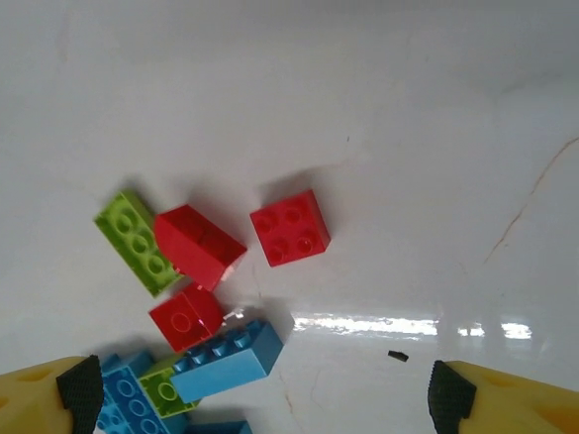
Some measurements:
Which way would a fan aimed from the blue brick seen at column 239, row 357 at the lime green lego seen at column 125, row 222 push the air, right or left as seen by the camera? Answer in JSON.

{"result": "left"}

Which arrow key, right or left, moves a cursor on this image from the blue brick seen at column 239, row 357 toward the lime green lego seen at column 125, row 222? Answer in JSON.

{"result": "left"}

